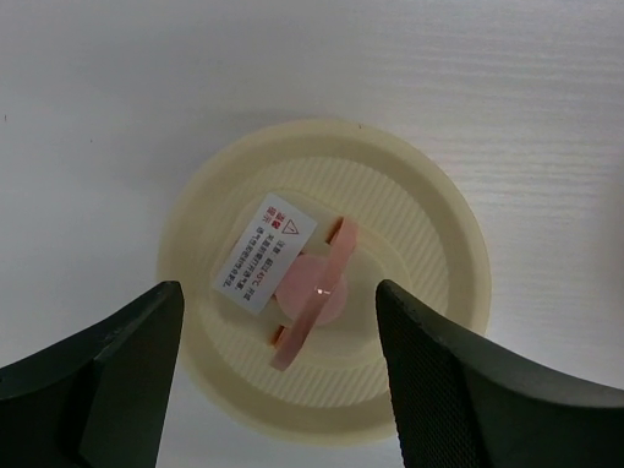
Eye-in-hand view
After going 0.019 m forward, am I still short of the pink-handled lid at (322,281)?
No.
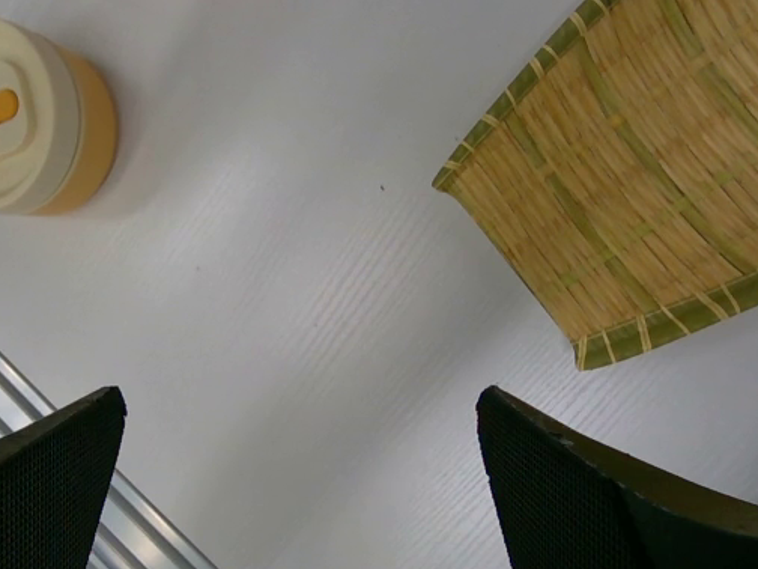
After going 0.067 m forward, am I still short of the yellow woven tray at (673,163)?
Yes.
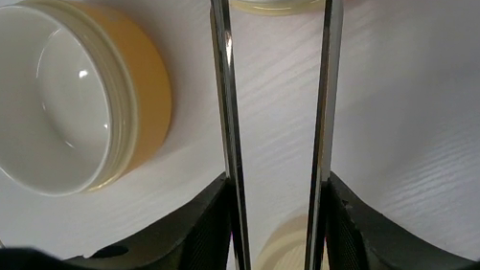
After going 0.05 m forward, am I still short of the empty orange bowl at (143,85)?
Yes.
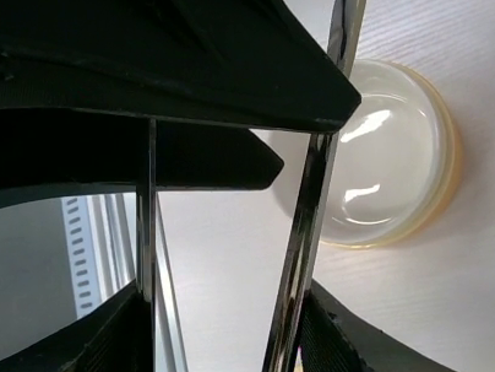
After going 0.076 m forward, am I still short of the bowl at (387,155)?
Yes.
